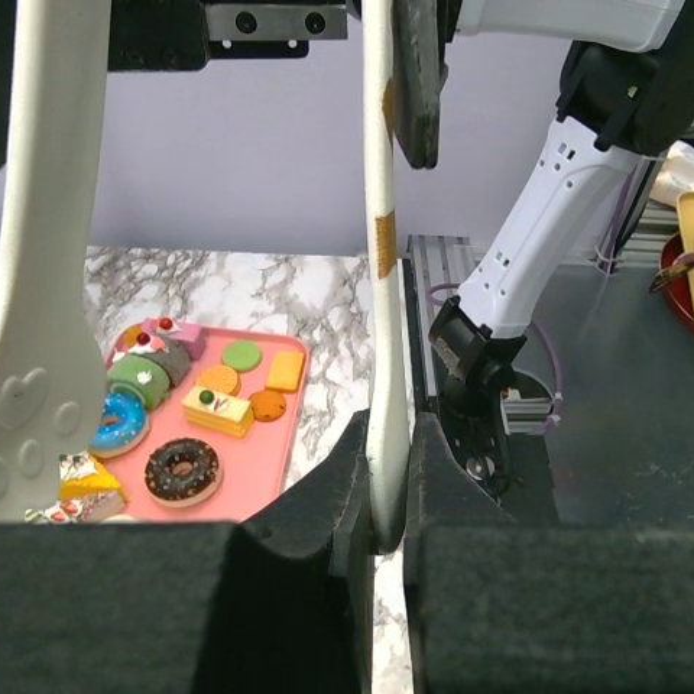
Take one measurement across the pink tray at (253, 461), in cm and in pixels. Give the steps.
True size ≈ 15.4 cm
Opposite edges: (150, 414), (291, 444)
Size in the image = √((291 − 150)² + (444 − 414)²) = 144 px
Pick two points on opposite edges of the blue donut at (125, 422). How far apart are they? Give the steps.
True size ≈ 6.2 cm
Opposite edges: (113, 456), (131, 396)
Size in the image = √((131 − 113)² + (456 − 396)²) = 63 px
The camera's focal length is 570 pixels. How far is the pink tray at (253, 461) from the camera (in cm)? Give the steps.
Depth = focal length × true size / size in the image = 570 × 15.4 / 144 = 61.0 cm
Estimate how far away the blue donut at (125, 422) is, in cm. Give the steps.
Depth = focal length × true size / size in the image = 570 × 6.2 / 63 = 56.1 cm
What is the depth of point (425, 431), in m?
0.13
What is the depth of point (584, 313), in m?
0.79
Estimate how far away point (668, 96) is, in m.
0.39
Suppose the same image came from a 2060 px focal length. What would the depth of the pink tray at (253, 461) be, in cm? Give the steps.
Depth = focal length × true size / size in the image = 2060 × 15.4 / 144 = 220.3 cm
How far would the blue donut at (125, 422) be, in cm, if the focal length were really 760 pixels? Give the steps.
Depth = focal length × true size / size in the image = 760 × 6.2 / 63 = 74.8 cm
